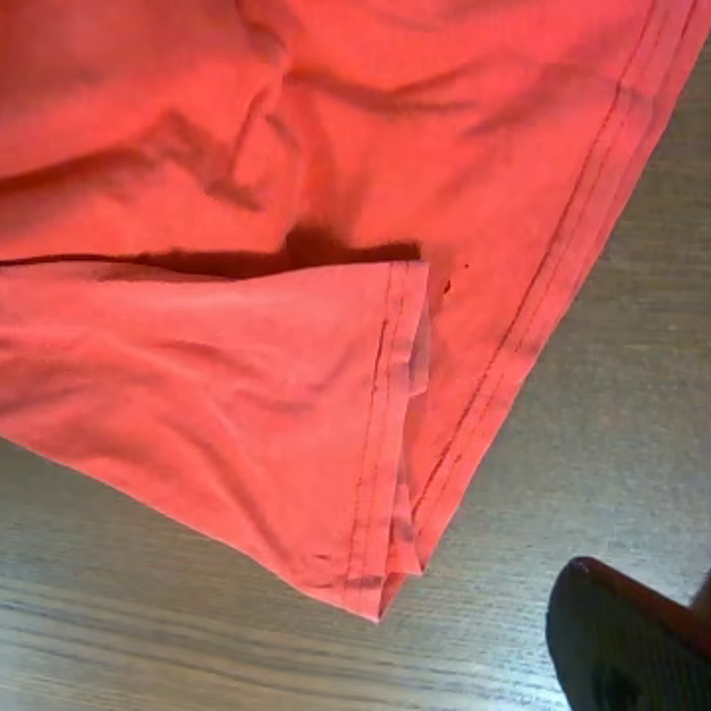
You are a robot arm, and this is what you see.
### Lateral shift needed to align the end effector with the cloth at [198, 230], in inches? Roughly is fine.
Probably 1 inch to the left.

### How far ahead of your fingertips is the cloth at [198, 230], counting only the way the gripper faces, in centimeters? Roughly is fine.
Roughly 19 centimeters.

